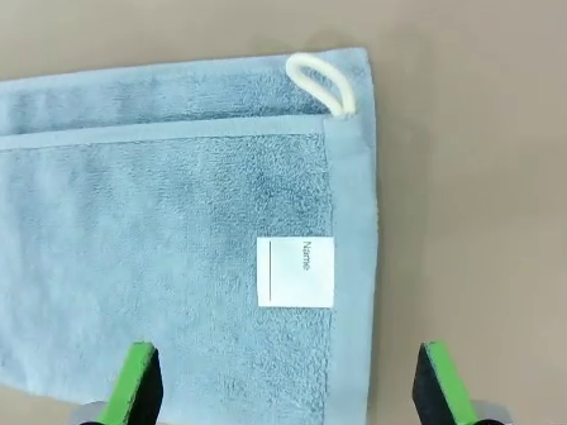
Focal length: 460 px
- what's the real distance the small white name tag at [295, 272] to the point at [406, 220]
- About 55mm
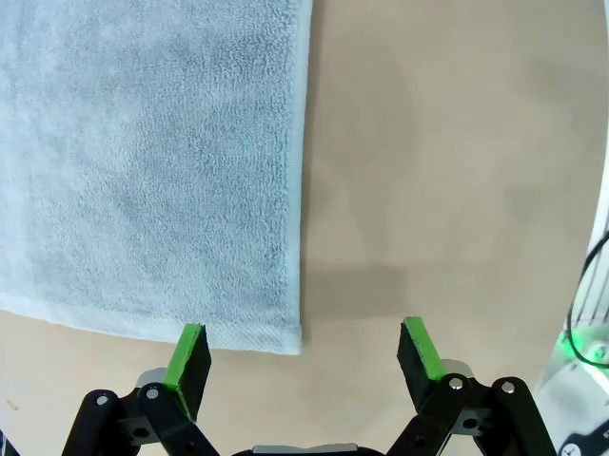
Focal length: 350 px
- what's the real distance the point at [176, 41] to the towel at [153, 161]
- About 58mm
